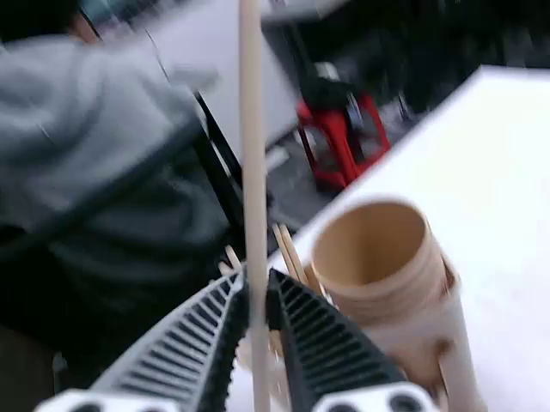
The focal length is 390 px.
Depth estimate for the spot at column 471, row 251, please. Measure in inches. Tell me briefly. Around 15.4in.
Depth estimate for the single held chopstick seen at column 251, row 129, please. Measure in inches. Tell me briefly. Around 4.2in.
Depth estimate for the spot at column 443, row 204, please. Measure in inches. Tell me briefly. Around 17.4in.
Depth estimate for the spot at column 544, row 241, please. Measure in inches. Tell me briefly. Around 14.5in.
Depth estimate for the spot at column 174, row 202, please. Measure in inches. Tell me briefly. Around 27.9in.
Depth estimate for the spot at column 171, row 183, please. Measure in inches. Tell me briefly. Around 27.1in.
